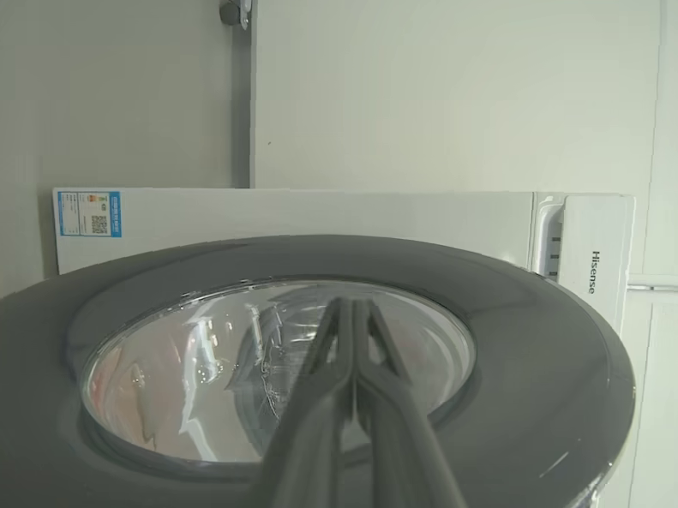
i wonder if the blue sticker at column 89, row 212 is wider than 9.4 cm
No.
Depth to the blue sticker at column 89, row 212, please.
59.6 cm.
